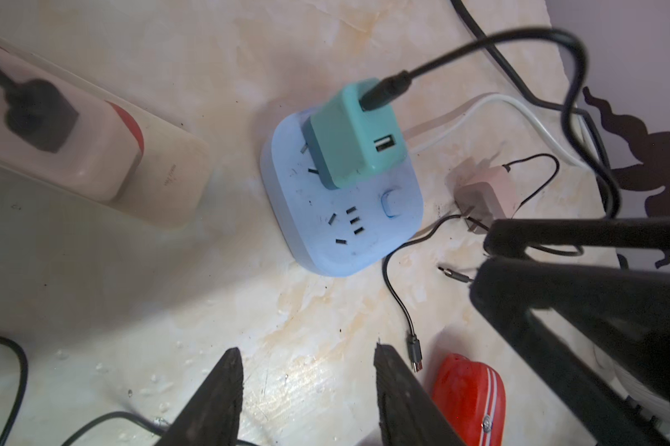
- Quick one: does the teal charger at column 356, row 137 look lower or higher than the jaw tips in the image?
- The teal charger at column 356, row 137 is higher in the image.
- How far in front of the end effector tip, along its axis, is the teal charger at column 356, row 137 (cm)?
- 6.0 centimetres in the pointing direction.
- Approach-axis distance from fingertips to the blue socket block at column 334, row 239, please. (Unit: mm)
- The blue socket block at column 334, row 239: 76 millimetres.
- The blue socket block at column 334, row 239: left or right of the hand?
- From what I can see, right.
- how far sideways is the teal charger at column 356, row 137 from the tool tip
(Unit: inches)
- Looks like 0.9 inches to the right.
